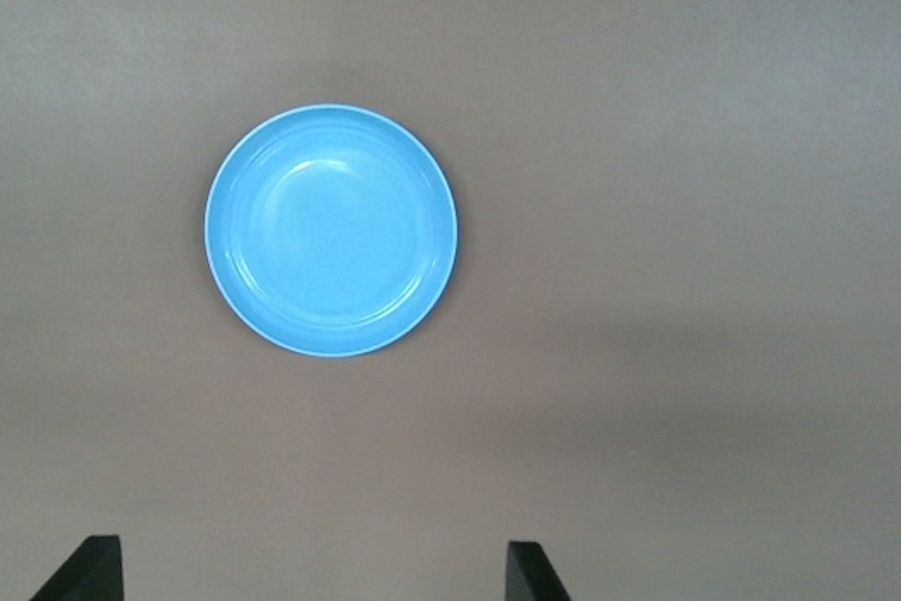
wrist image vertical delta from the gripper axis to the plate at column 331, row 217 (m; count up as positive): +0.095
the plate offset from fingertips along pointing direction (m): 0.385
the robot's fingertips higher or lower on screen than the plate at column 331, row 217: lower
